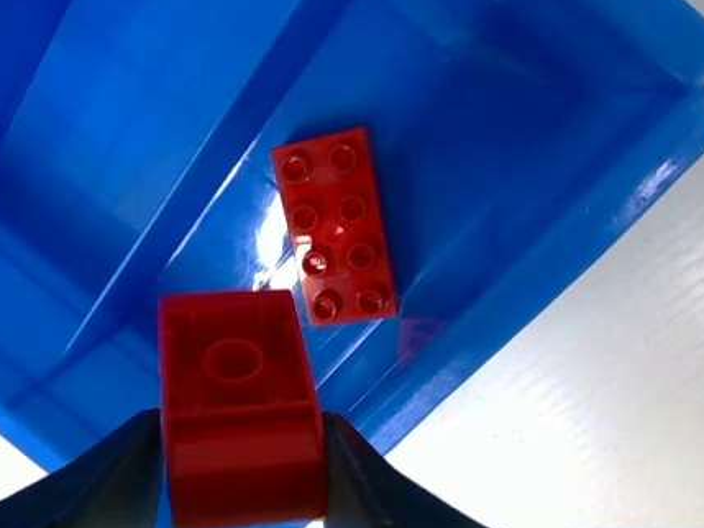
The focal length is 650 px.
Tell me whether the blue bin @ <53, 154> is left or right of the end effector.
left
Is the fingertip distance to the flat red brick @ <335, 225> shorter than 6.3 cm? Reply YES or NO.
NO
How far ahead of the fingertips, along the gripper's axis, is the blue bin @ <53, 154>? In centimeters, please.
13.9
